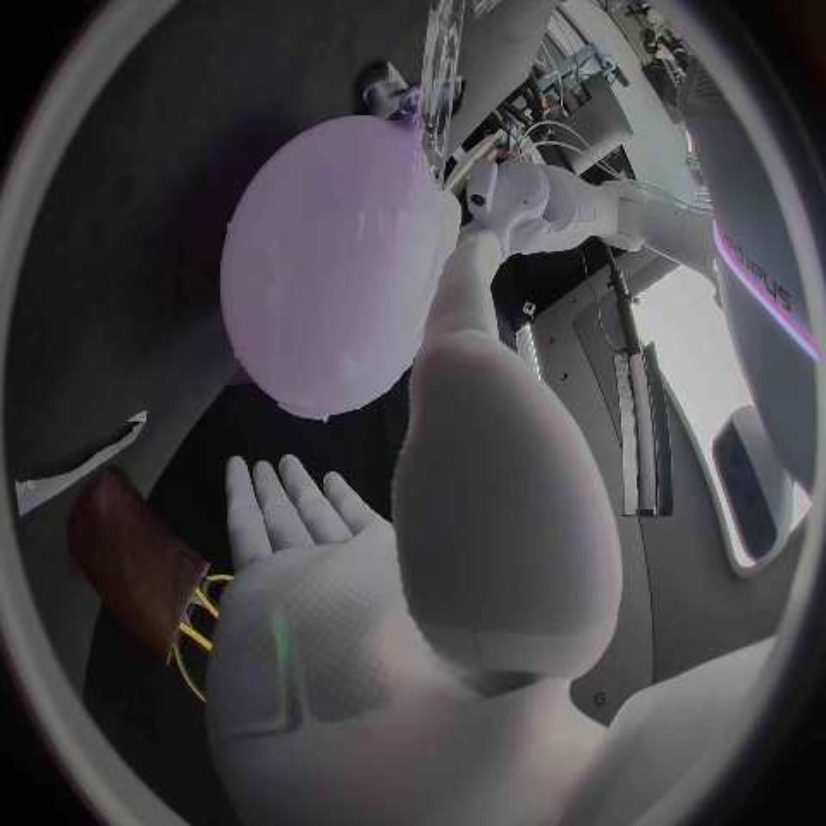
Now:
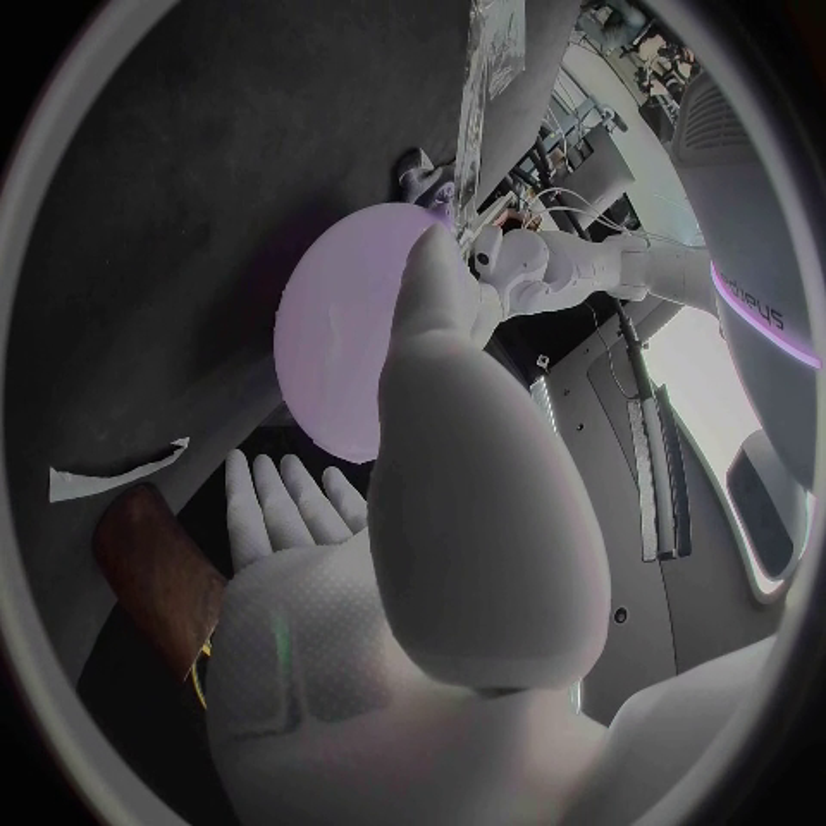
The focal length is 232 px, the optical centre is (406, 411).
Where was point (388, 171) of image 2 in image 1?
[349, 86]
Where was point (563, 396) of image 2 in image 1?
[549, 345]
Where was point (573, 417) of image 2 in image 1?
[558, 366]
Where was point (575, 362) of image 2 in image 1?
[562, 311]
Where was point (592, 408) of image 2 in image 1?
[578, 359]
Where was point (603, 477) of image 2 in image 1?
[586, 428]
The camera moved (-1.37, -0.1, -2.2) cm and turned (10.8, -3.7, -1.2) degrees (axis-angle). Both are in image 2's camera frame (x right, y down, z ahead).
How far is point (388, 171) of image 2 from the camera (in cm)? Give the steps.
In image 1: (349, 86)
Lens distortion: too large to triangulate
Estimated depth ≈ 15.9 cm
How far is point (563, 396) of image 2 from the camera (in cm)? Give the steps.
In image 1: (549, 345)
Lens distortion: too large to triangulate
Estimated depth ≈ 215.9 cm
